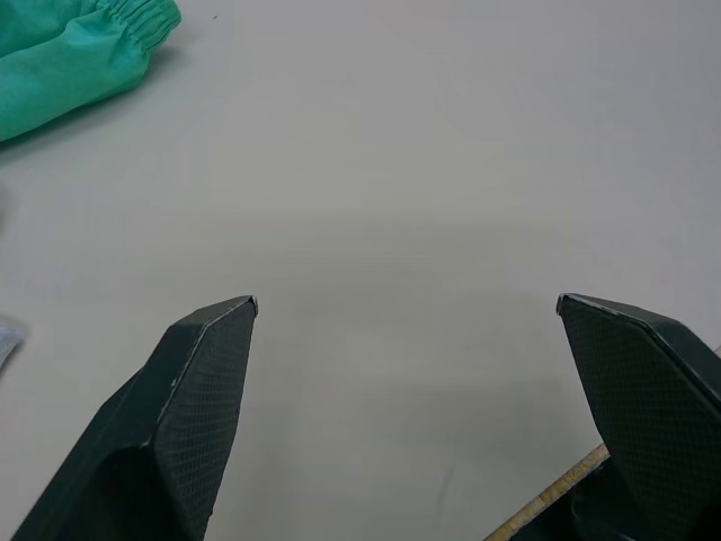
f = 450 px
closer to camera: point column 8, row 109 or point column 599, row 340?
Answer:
Point column 599, row 340
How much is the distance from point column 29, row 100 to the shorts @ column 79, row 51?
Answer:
3.5 centimeters
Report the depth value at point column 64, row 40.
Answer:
20.2 centimeters
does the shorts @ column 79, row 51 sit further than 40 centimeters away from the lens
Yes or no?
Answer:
No
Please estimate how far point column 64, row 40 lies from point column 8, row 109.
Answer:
4.4 centimeters
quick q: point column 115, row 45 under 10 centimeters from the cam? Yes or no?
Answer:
No
